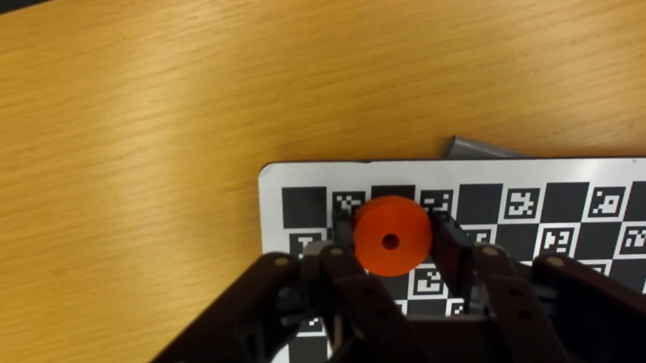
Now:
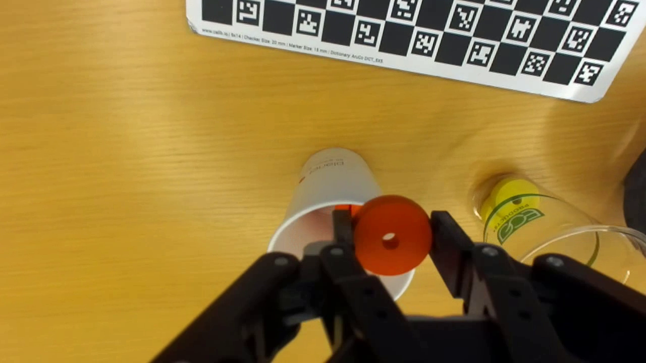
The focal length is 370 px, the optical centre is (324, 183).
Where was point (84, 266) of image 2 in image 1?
out of view
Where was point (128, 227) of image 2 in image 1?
out of view
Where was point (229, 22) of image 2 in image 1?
out of view
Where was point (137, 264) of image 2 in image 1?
out of view
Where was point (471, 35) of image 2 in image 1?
out of view
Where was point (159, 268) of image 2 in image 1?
out of view
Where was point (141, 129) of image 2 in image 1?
out of view
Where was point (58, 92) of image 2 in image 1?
out of view
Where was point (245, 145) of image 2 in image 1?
out of view
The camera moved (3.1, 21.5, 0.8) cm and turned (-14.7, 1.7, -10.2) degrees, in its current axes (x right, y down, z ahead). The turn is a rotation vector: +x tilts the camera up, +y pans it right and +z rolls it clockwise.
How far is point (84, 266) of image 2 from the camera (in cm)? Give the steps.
Match in image 1: out of view, so can't triangulate
Estimated depth ≈ 35.8 cm
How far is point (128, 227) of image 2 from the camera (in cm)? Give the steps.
Match in image 1: out of view, so can't triangulate
Estimated depth ≈ 33.5 cm
